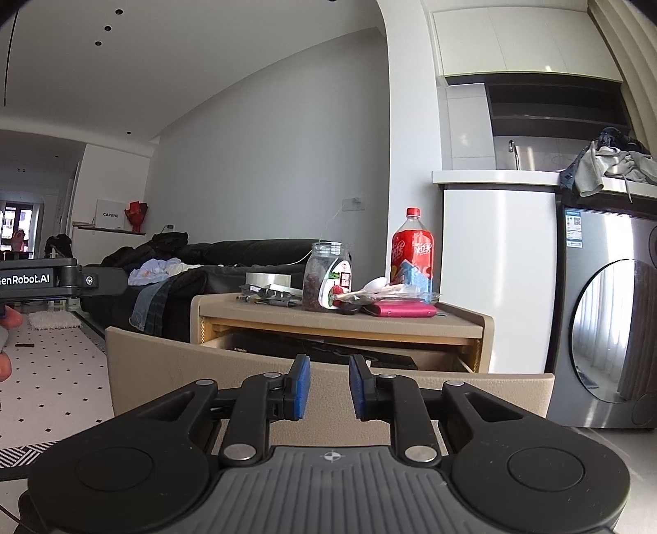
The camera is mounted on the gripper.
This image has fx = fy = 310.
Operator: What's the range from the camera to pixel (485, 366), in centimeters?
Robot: roughly 37.6cm
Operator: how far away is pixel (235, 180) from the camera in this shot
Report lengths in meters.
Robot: roughly 2.612m
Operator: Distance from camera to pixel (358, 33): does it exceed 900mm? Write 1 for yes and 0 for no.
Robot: 1
